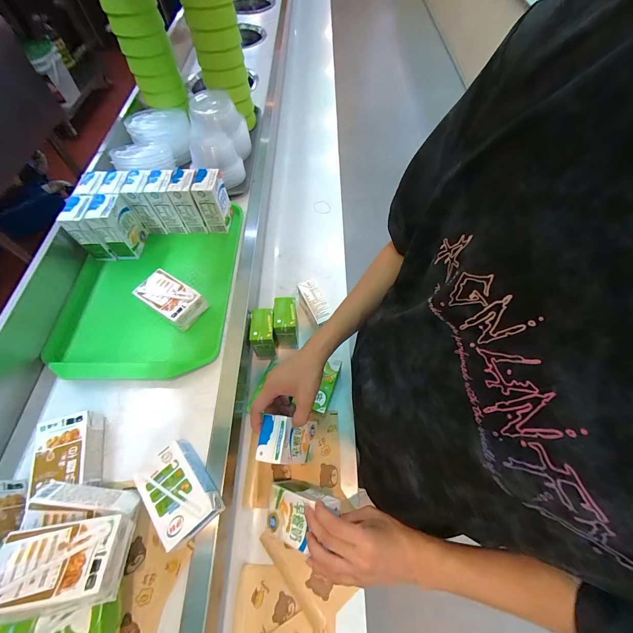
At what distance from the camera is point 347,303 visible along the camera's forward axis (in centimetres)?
42.2

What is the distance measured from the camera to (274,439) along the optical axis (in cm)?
40.6

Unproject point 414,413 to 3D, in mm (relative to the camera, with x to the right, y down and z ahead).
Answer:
(94, 93, 278)

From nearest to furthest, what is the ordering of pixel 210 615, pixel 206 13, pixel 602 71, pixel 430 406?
pixel 602 71 → pixel 430 406 → pixel 210 615 → pixel 206 13

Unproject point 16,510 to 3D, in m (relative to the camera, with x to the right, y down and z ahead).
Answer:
(-0.383, 0.248, 0.371)

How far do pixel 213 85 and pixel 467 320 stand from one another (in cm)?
81.0

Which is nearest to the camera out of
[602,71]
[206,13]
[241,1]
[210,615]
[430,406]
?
[602,71]

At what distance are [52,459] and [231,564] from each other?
29.9cm

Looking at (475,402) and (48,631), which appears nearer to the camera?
(475,402)

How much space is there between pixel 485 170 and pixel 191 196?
0.497m

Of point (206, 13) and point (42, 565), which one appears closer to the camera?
point (42, 565)

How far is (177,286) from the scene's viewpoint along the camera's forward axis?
1.685ft

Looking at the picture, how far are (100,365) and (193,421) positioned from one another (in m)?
0.175

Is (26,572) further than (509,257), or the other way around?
(26,572)

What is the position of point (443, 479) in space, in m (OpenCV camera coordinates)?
(0.118, 0.151, 0.270)

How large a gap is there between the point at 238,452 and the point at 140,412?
0.181 metres

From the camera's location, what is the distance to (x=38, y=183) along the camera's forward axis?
62.86 inches

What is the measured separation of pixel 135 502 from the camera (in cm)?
35.7

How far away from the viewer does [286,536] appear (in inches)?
16.18

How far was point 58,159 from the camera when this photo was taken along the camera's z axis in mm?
1565

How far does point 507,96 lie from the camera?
0.202m

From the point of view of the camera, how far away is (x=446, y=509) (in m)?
0.276

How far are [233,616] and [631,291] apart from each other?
599mm
